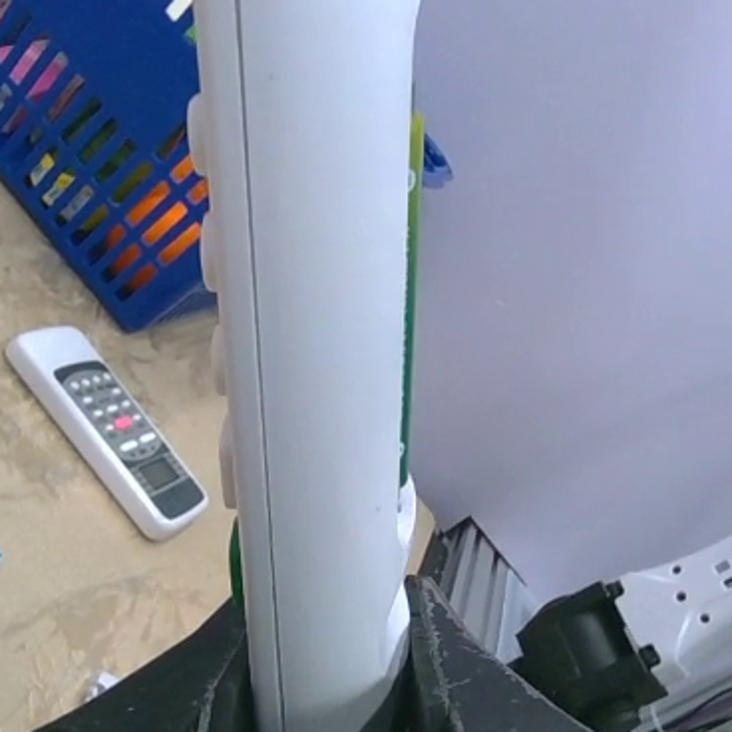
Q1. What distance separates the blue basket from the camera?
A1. 17.9 inches.

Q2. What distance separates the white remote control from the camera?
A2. 16.4 inches.

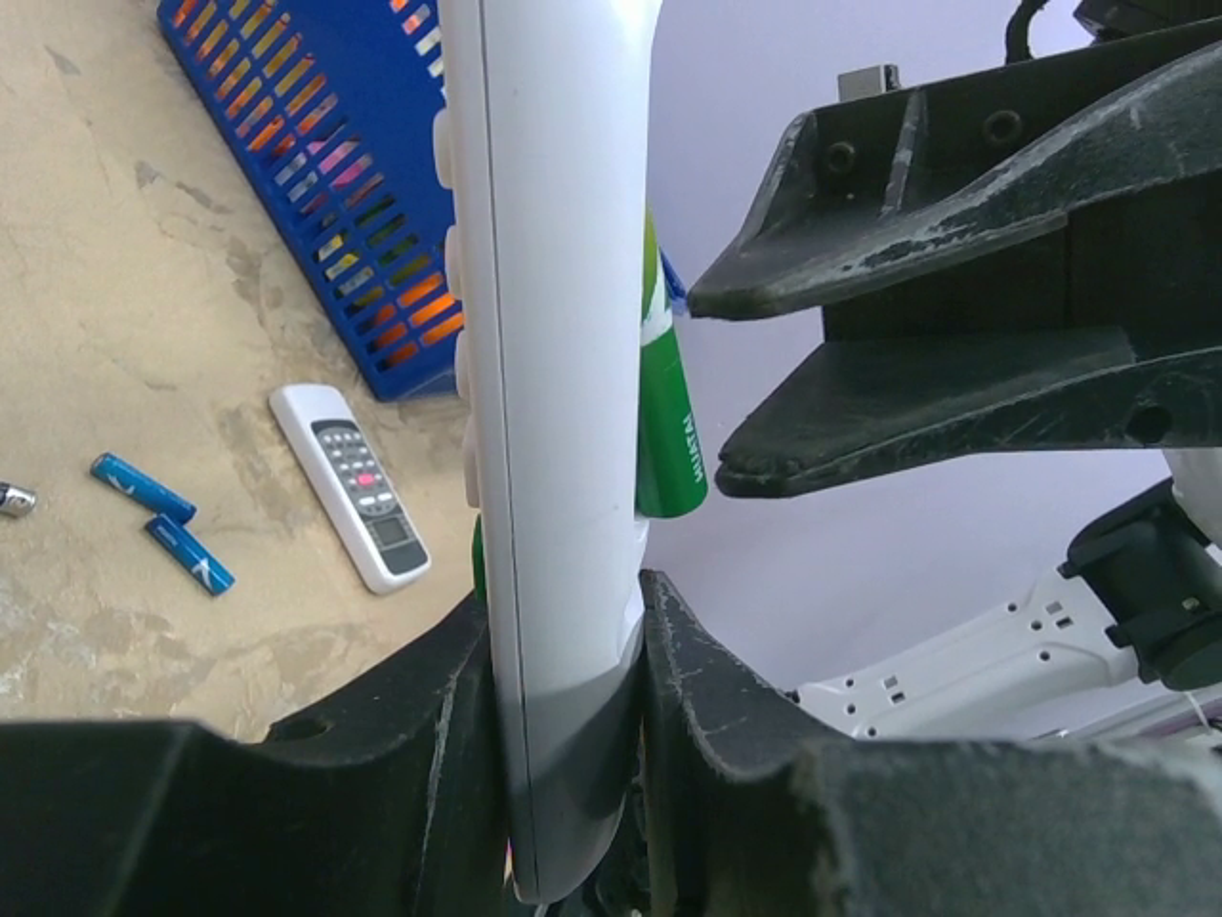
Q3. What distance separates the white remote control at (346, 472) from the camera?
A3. 17.0 inches.

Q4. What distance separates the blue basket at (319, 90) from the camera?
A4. 19.6 inches.

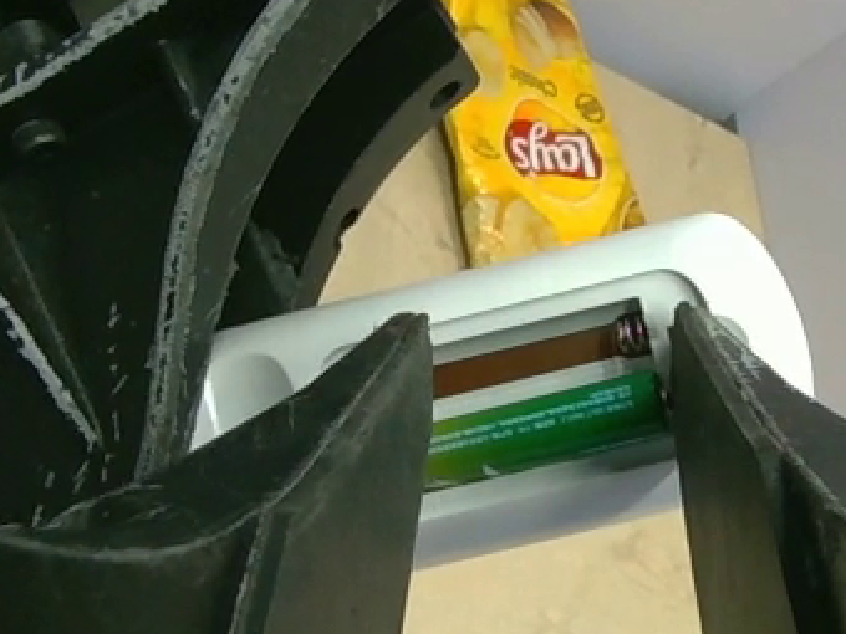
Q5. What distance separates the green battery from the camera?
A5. 5.5 inches.

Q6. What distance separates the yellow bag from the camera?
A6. 24.9 inches.

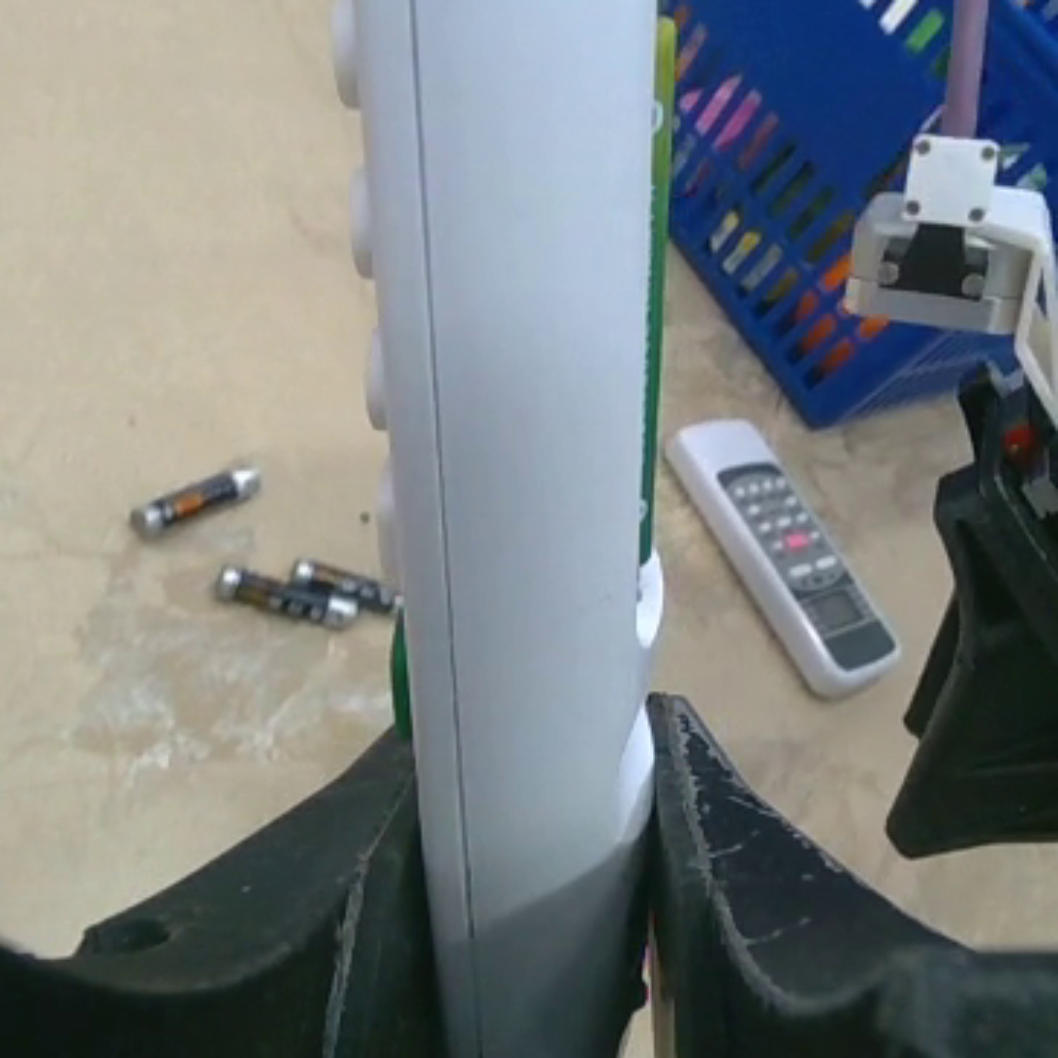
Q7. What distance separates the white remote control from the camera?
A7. 18.7 inches.

